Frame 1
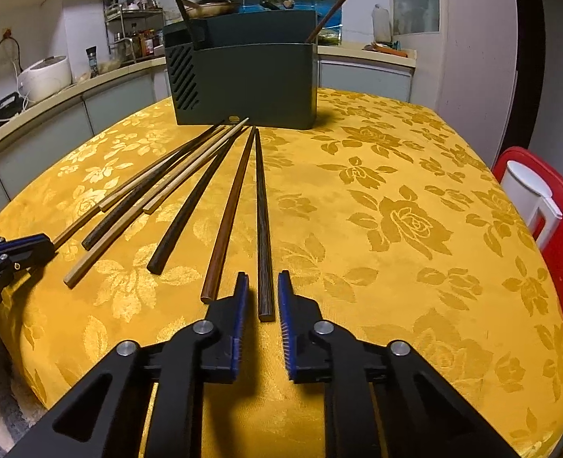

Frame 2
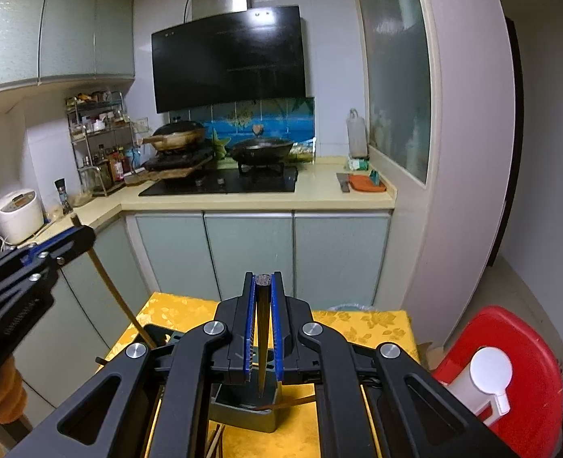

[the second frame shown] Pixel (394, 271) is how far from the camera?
about 869 mm
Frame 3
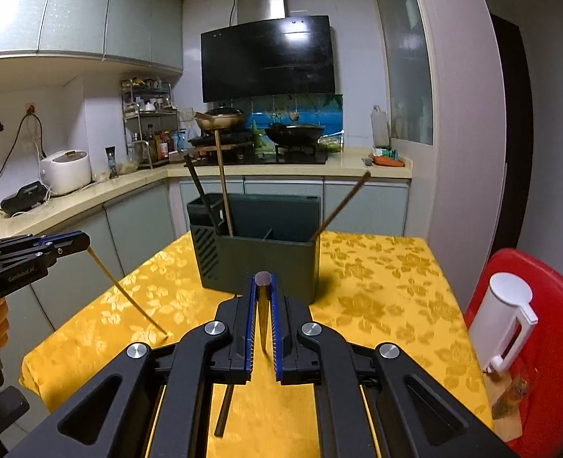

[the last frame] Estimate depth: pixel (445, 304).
about 353 mm
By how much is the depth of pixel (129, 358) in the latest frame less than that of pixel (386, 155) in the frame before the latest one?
946 mm
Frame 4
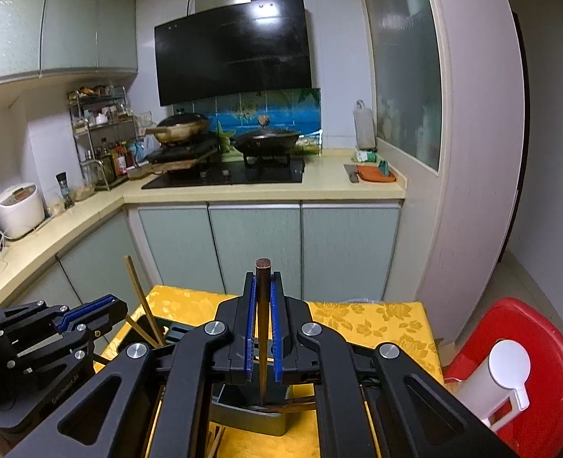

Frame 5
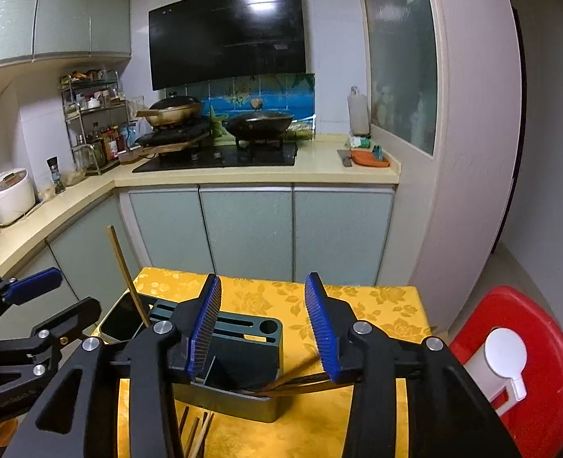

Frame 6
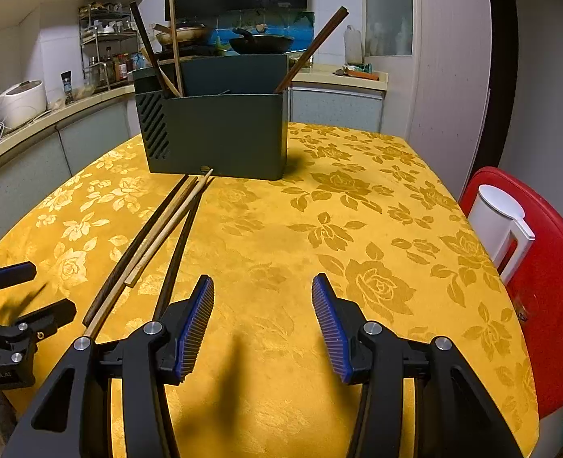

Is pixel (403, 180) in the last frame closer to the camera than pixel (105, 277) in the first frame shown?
no
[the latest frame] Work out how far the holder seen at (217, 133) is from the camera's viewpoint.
about 292 mm
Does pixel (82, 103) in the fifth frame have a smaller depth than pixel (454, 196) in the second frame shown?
no
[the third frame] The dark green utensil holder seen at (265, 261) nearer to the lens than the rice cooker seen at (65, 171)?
yes
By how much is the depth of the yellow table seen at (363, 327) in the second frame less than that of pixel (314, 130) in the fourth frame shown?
787 mm
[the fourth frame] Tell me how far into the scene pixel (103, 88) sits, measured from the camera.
about 986 mm
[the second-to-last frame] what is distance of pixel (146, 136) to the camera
about 985 mm
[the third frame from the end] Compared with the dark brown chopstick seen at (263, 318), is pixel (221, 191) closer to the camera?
no
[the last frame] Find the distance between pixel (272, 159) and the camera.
about 307 mm
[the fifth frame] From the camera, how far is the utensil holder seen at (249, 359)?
about 248 mm
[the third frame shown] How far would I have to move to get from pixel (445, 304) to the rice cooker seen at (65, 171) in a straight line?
about 1424 mm
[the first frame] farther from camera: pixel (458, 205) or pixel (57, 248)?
pixel (458, 205)
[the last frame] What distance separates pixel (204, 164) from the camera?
about 324 mm
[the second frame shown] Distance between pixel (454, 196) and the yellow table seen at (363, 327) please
about 435 mm
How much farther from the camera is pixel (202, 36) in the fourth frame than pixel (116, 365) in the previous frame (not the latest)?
904 mm
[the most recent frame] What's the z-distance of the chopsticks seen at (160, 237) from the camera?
about 219 mm
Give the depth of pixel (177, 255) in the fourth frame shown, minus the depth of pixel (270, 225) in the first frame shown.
927 mm
